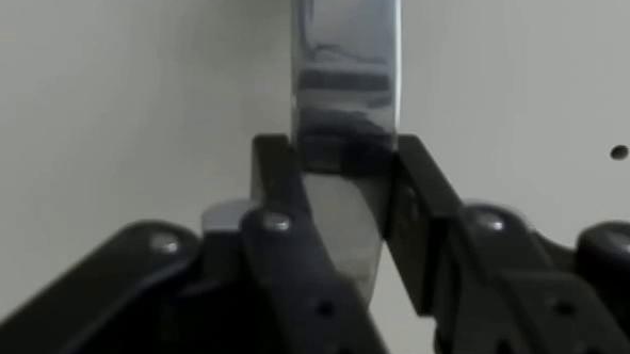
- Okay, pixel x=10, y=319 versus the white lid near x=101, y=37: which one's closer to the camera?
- Of pixel x=10, y=319 and the white lid near x=101, y=37, the lower depth value goes to pixel x=10, y=319.
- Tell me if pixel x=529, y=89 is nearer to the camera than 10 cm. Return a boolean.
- false
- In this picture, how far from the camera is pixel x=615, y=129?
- Along the camera's viewing axis, pixel x=615, y=129 is 20.7 cm out.
